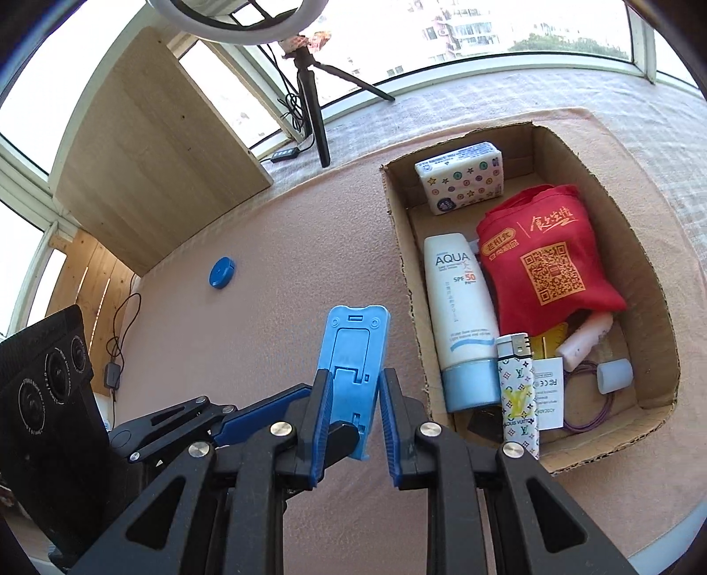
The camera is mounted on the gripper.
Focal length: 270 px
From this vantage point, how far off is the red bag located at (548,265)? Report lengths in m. 0.141 m
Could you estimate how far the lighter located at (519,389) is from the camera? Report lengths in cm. 13.5 cm
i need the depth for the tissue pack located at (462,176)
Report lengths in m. 0.199 m
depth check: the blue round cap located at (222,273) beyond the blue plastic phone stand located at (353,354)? yes
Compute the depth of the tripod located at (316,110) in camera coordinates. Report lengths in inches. 12.6 in
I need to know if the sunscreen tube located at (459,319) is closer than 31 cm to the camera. yes
